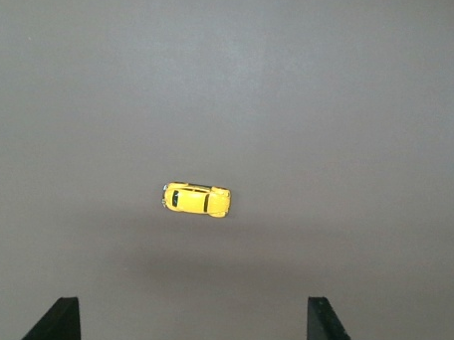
depth of the yellow beetle car (centimeters): 61
the yellow beetle car real-world length (centimeters): 11
the yellow beetle car span across (centimeters): 5
